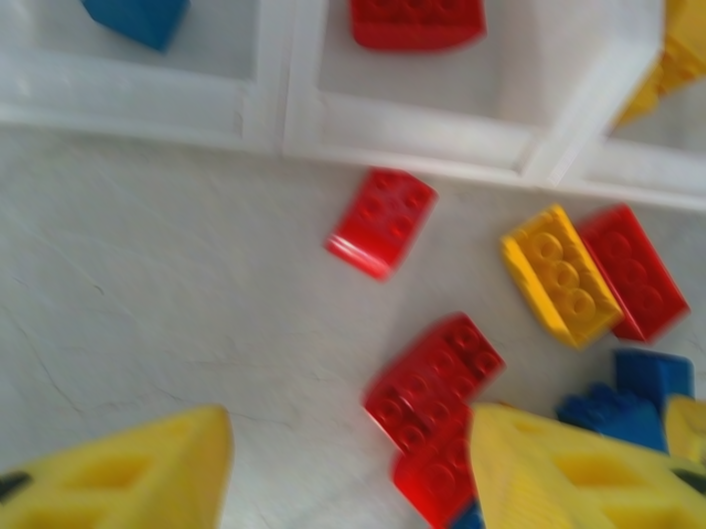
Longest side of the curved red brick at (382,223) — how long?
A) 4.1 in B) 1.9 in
B
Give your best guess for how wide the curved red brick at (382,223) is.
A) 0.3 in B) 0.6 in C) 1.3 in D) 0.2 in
C
